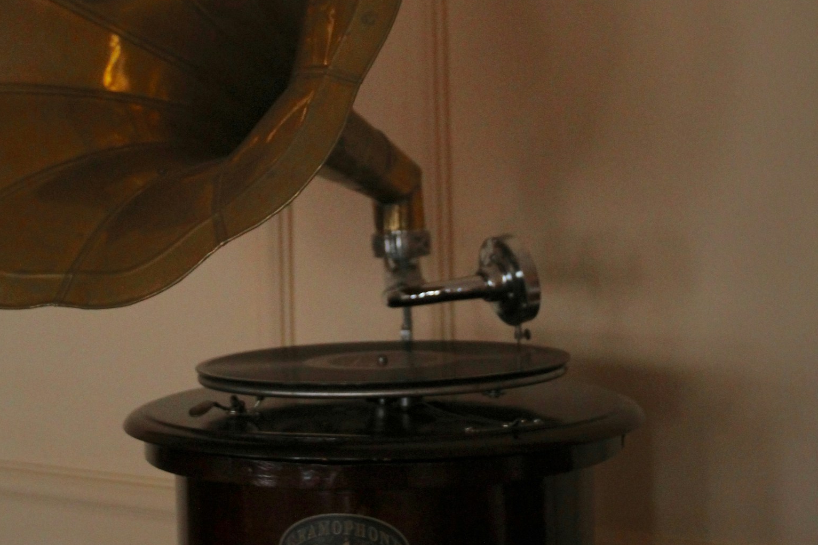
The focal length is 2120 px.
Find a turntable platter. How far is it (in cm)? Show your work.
Position in the image: (381, 368)
Endpoints: (199, 374), (568, 359)
Span in pixels = √((568 − 199)² + (374 − 359)²) = 369 px
Actual span ≈ 24.3 cm
Depth = focal length × actual span ÷ span in pixels = 2120 × 24.3 ÷ 369 = 139.6 cm
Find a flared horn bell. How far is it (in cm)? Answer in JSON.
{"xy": [142, 19], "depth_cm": 154.3}
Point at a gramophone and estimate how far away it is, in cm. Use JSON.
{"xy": [182, 134], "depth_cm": 153.5}
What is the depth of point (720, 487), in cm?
158.6
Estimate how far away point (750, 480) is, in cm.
157.5
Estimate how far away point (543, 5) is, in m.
1.67
